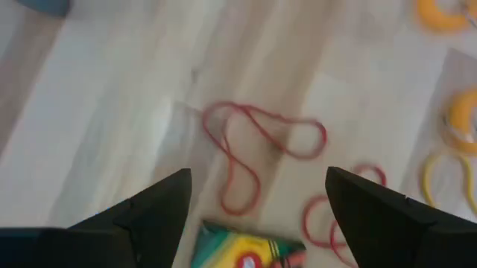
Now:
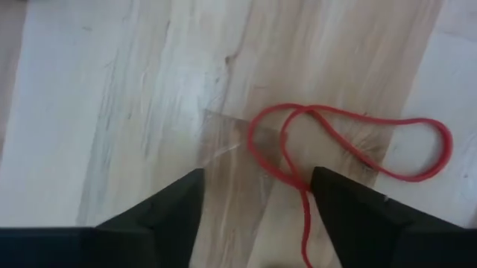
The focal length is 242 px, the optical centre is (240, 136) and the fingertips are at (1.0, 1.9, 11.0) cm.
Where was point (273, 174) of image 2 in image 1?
[216, 148]
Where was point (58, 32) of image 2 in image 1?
[83, 41]
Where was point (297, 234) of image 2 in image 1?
[221, 185]
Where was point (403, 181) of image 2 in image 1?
[299, 159]
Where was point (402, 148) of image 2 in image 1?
[298, 138]
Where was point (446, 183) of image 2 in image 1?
[323, 161]
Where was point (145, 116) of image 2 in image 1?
[132, 104]
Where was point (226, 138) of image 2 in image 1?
[188, 122]
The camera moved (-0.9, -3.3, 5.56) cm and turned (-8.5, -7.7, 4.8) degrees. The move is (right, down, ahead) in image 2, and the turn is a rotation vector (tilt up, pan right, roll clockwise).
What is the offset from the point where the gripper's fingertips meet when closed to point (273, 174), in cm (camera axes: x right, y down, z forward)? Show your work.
Match in image 1: (216, 148)
Lens distortion: small
With the camera's turn undone = (216, 148) rotated by (8.5, 7.7, -4.8) degrees = (248, 113)
Parallax in y = 113 − 174 = -61 px
Pixels from centre = 113 − 136 = -23 px
Depth = (focal length × move down − pixels from centre × move ahead) ÷ parallax = (242 × (-3.3) − (-23) × 5.56) ÷ (-61) = (-798.6 − (-127.88)) ÷ (-61) = -670.72 ÷ (-61) = 11.0 cm
Right of the camera = (x − centre x) × depth ÷ focal length = (273 − 240) × 11.0 ÷ 242 = 1.5 cm
Down from the camera = (y − centre y) × depth ÷ focal length = (174 − 136) × 11.0 ÷ 242 = 1.7 cm
Offset = (right, down, depth) − fingertips = (1.5, 1.7, 11.0) − (1.0, 1.9, 11.0) = (0.5, -0.2, 0.0) cm
Between the fingers? yes
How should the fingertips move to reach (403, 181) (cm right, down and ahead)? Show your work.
Match in image 1: (299, 159)
Lens distortion: small
With the camera's turn undone = (299, 159) rotated by (8.5, 7.7, -4.8) degrees = (335, 117)
Parallax in x = 335 − 403 = -68 px
Pixels from centre = 335 − 240 = 95 px
Depth = (focal length × move right − pixels from centre × move ahead) ÷ parallax = (242 × (-0.9) − 95 × 5.56) ÷ (-68) = (-217.8 − 528.2) ÷ (-68) = -746 ÷ (-68) = 11.0 cm
Right of the camera = (x − centre x) × depth ÷ focal length = (403 − 240) × 11.0 ÷ 242 = 7.4 cm
Down from the camera = (y − centre y) × depth ÷ focal length = (181 − 136) × 11.0 ÷ 242 = 2.0 cm
Offset = (right, down, depth) − fingertips = (7.4, 2.0, 11.0) − (1.0, 1.9, 11.0) = (6.4, 0.1, 0.0) cm
Between the fingers? no
